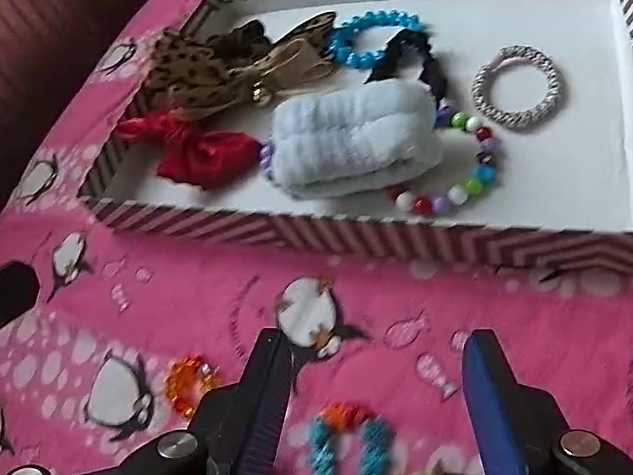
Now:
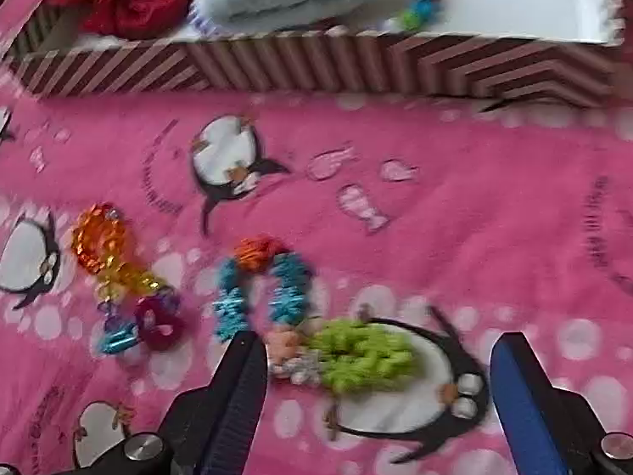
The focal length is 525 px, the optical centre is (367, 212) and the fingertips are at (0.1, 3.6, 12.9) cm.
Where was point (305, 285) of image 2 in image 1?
[388, 445]
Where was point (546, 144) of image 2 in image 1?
[595, 313]
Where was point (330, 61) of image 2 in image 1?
[404, 239]
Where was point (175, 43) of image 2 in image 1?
[257, 213]
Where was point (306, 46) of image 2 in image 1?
[383, 228]
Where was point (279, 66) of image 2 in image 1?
[355, 238]
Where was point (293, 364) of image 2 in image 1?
out of view
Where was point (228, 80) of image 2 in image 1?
[306, 243]
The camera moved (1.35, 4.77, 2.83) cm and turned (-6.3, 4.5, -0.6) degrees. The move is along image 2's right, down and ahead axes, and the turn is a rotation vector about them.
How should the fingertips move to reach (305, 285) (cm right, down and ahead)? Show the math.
Same point in image 1: (388, 445)
Lens distortion: too large to triangulate
Depth ≈ 18.6 cm
Right of the camera = (x − centre x) × depth ÷ focal length = (305 − 367) × 18.6 ÷ 525 = -2.2 cm
Down from the camera = (y − centre y) × depth ÷ focal length = (285 − 212) × 18.6 ÷ 525 = 2.6 cm
From the fingertips = (right, down, depth) − fingertips = (-2.2, 2.6, 18.6) − (0.1, 3.6, 12.9) = (-2.3, -1.0, 5.7) cm
Between the fingers? no
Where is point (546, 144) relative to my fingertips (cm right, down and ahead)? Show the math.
Same point in image 1: (595, 313)
Lens distortion: too large to triangulate
Depth ≈ 19.5 cm
Right of the camera ≈ 6.9 cm
Down from the camera ≈ -2.7 cm
From the fingertips = (right, down, depth) − fingertips = (6.9, -2.7, 19.5) − (0.1, 3.6, 12.9) = (6.8, -6.3, 6.6) cm
Between the fingers? no
